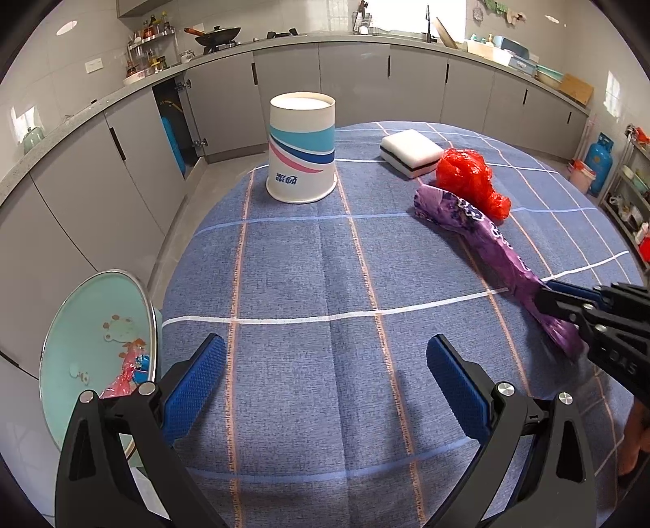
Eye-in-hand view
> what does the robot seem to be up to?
handling a purple plastic packet at the table
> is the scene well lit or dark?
It's well lit, with some bright glare on the walls.
> For this image, determine the depth of the point at 261,365. I need it in centimeters.
12.6 cm
> what depth is the blue checked cloth near 325,264 at
I need it in centimeters.
17.7 cm
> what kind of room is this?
a kitchen
